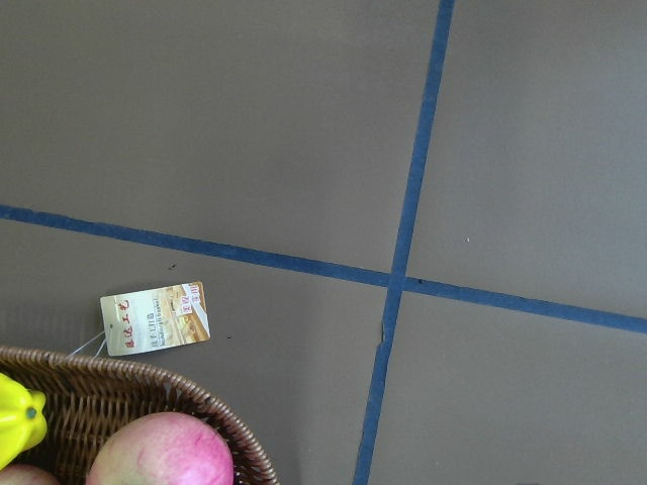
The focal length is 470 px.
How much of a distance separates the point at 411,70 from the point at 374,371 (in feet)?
0.705

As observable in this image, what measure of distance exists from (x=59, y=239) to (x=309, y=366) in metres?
0.205

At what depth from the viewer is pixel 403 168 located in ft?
1.083

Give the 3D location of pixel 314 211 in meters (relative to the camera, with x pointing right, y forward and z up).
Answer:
(-0.007, 0.333, 0.021)

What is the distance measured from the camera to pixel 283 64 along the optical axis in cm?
33.6

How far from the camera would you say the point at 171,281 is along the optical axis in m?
0.338

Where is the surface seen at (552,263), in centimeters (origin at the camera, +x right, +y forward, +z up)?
(15.8, 32.4, -1.6)

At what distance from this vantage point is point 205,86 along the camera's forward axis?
33.8 cm

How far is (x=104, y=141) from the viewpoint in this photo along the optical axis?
0.342 metres

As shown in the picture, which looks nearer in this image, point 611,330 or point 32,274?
point 611,330

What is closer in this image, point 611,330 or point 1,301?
point 611,330

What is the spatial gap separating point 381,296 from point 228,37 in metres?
0.216

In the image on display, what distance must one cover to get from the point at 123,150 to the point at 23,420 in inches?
7.46

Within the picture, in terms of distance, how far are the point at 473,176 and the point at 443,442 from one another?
0.187 metres

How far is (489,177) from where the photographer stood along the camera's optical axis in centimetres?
32.7

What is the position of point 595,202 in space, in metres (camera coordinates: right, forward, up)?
(0.188, 0.323, 0.027)

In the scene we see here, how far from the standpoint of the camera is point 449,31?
330mm

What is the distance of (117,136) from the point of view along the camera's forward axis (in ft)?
1.119

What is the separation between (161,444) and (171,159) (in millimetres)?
191

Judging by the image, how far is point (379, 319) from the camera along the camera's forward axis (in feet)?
1.082
